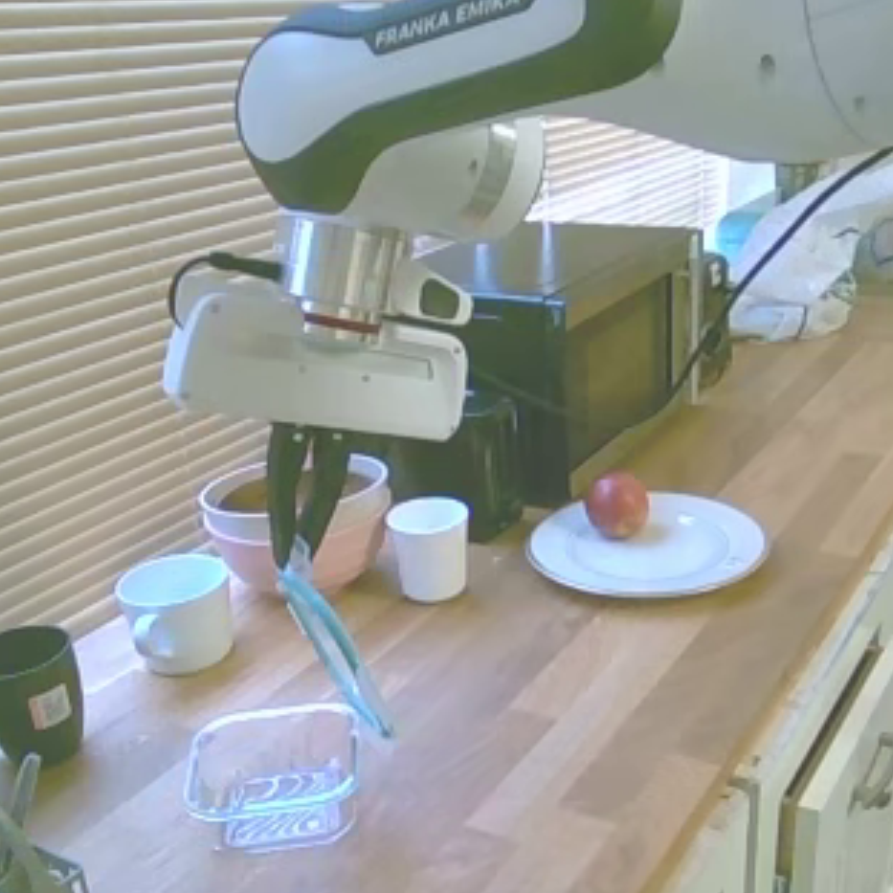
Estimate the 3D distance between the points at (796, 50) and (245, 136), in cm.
28.0
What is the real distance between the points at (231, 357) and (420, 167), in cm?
18.1
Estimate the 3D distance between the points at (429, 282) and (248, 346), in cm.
12.3
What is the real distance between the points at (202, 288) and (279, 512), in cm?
15.5
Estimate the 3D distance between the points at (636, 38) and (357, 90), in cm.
14.5
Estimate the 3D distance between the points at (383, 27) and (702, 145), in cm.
15.8
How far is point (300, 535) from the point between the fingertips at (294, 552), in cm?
1.2
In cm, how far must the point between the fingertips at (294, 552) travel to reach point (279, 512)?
3.1
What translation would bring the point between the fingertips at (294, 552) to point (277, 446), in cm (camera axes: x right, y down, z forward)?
-0.6, -7.0, -2.8
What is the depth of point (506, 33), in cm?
48.8
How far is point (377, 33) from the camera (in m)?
0.53
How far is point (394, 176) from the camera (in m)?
0.58
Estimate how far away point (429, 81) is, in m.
0.51
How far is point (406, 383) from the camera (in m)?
0.76
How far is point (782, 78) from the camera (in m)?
0.46
